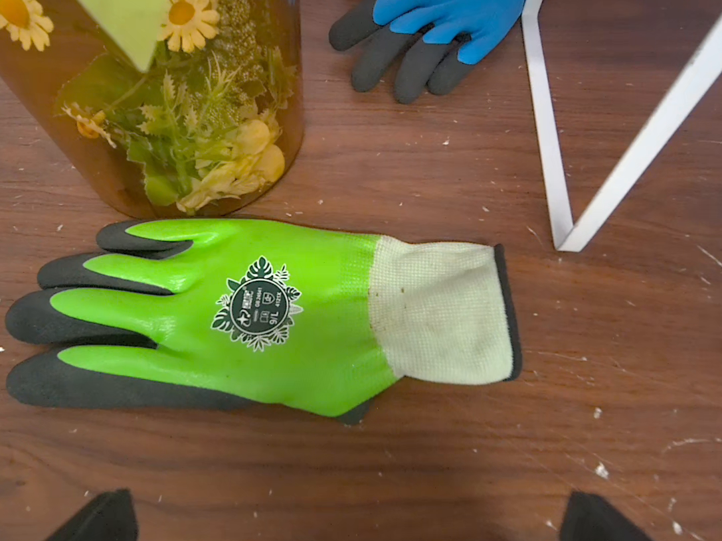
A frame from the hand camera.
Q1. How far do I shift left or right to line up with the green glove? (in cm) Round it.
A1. left: 5 cm

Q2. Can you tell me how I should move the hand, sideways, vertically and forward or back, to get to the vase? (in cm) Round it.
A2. left: 7 cm; up: 3 cm; forward: 15 cm

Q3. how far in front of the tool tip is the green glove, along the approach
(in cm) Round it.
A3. 11 cm

